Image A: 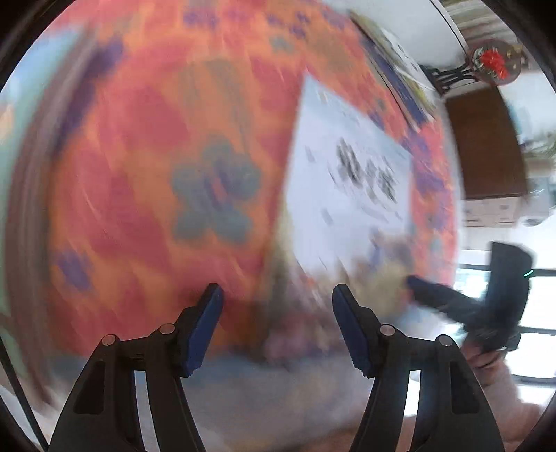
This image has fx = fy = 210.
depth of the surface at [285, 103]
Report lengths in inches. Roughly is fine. around 5 in
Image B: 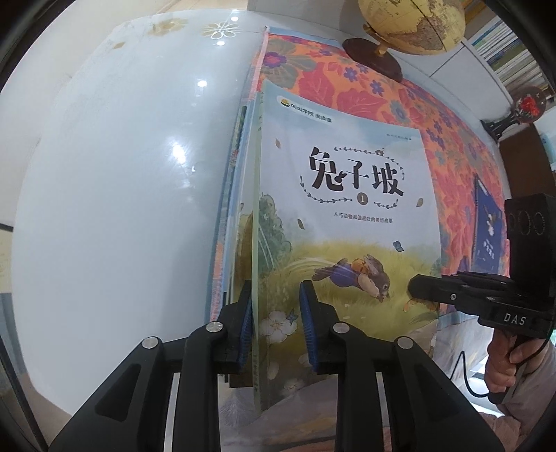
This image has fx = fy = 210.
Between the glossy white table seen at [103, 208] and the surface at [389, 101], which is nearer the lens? the glossy white table seen at [103, 208]
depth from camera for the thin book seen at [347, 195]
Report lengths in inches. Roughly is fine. around 6 in
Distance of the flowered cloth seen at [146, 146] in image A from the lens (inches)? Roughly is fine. around 4 in
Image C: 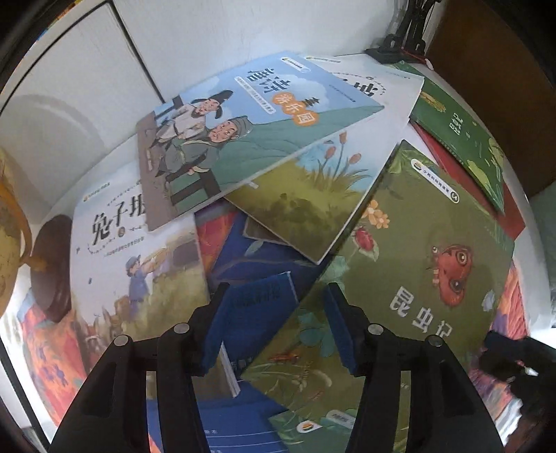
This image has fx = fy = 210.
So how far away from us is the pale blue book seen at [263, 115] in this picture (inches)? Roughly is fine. around 6 in
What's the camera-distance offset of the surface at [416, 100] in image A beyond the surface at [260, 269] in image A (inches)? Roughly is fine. around 5 in
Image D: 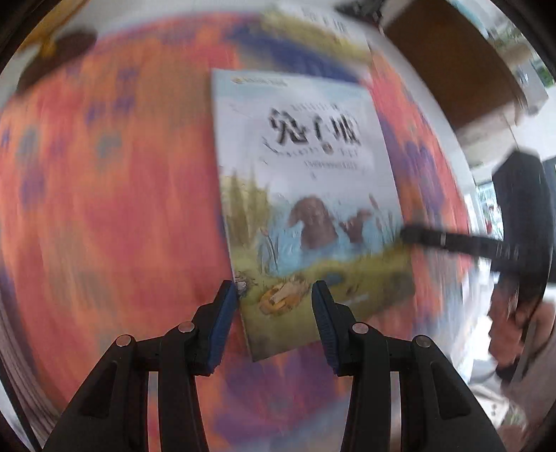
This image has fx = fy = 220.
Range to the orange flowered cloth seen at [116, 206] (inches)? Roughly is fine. around 4 in
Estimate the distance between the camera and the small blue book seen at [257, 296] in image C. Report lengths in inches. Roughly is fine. around 5 in
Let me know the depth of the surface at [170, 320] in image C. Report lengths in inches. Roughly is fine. around 5 in
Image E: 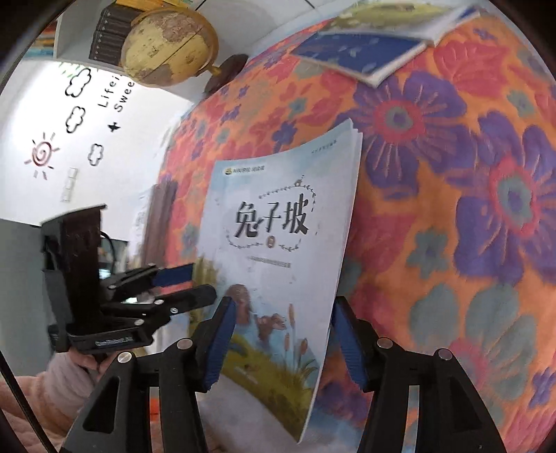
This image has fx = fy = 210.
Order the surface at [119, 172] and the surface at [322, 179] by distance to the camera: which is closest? the surface at [322, 179]
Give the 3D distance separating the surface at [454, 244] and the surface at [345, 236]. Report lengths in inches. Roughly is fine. around 2 in
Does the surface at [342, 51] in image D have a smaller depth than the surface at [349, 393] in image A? no
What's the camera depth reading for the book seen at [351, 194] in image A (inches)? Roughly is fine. around 7 in
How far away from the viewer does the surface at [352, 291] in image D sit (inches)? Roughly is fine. around 6 in
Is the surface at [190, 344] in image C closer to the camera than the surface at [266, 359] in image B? yes
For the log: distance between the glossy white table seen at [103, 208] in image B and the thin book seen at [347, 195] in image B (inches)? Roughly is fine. around 9 in
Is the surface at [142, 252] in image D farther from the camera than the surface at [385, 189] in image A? no
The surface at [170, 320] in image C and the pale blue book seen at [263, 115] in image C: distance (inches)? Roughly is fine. around 7 in
